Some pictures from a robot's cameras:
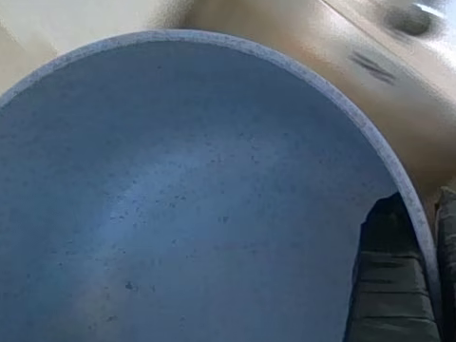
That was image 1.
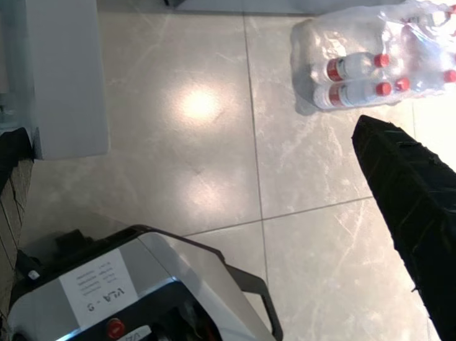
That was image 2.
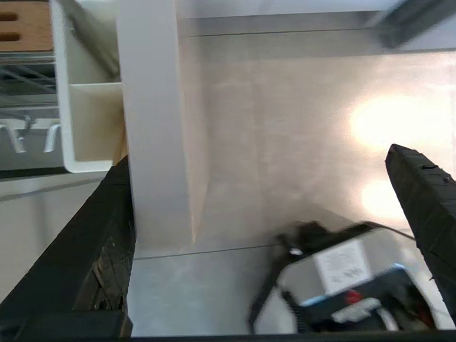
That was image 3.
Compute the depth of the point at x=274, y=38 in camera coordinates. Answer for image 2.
It's about 102.2 cm away.

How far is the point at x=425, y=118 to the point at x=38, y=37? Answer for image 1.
56.6 cm or so.

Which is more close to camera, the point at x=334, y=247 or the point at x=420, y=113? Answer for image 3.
That's the point at x=334, y=247.

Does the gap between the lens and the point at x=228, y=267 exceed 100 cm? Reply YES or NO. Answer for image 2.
NO

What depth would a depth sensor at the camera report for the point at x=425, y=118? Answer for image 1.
88.4 cm from the camera.

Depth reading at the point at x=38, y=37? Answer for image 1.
Depth: 50.2 cm.

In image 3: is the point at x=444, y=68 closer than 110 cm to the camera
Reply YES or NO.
YES

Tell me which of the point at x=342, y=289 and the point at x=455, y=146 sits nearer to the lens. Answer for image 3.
I'd say the point at x=342, y=289.

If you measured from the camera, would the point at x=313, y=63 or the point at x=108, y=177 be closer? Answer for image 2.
Should be the point at x=108, y=177.

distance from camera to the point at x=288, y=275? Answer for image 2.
The point at x=288, y=275 sits about 110.4 cm away.

